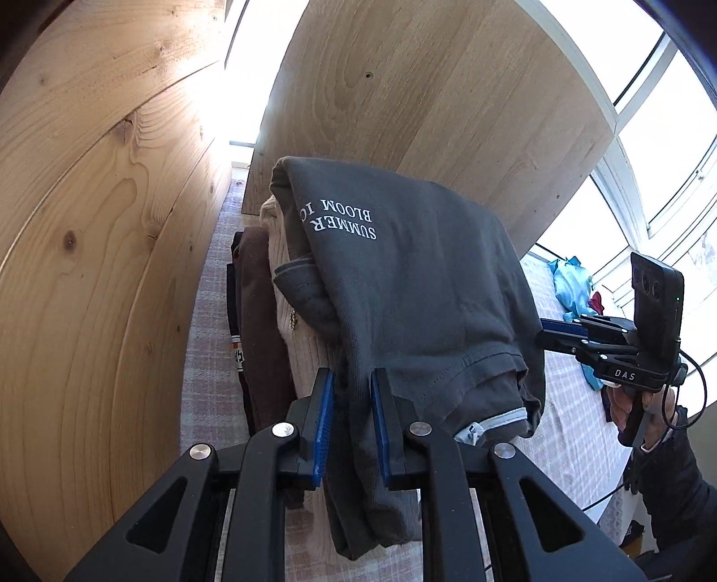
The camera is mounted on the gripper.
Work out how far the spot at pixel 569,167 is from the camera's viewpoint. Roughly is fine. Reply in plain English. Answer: The distance from the camera to the spot at pixel 569,167 is 12 in.
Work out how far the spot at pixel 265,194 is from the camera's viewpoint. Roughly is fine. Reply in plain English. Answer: The distance from the camera to the spot at pixel 265,194 is 11 in.
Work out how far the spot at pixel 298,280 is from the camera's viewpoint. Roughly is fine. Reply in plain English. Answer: The distance from the camera to the spot at pixel 298,280 is 5 in.
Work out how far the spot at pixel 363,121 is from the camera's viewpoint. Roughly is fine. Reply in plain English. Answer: The distance from the camera to the spot at pixel 363,121 is 9 in.
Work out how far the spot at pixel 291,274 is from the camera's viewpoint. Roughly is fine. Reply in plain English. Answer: The distance from the camera to the spot at pixel 291,274 is 5 in.
